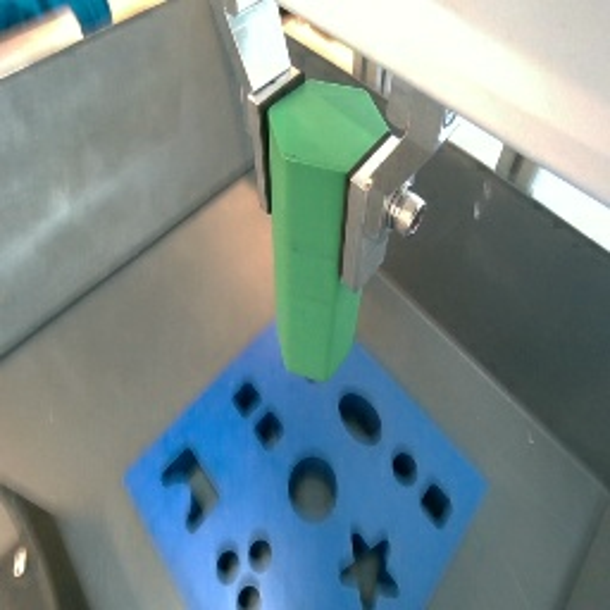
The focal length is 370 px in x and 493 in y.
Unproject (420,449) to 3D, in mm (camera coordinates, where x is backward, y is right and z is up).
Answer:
(-327, 108, -96)

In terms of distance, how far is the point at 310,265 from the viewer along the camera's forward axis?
137mm

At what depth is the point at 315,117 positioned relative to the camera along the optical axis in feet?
0.407

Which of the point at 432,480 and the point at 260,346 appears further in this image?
the point at 260,346

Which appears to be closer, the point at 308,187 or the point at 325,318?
the point at 308,187

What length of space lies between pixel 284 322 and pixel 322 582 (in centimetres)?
19.7

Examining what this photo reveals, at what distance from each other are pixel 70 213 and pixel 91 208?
23 mm

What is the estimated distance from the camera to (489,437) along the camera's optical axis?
0.381 m

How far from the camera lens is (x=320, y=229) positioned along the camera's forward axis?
12.6cm

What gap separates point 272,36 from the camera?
12.4 cm

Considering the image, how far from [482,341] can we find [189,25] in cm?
44.1

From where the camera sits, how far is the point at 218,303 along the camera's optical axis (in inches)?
17.92

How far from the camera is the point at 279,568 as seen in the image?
28.7 centimetres

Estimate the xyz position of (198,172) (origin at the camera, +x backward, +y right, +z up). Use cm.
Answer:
(-51.5, -13.8, 13.8)

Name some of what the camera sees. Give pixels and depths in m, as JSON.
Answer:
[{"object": "block", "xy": [287, 437], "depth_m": 0.333}, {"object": "peg", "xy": [310, 299], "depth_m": 0.147}]

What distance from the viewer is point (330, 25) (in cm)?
8.9

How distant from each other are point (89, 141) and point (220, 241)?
0.174 m

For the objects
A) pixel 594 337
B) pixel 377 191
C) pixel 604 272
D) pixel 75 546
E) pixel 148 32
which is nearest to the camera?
pixel 377 191
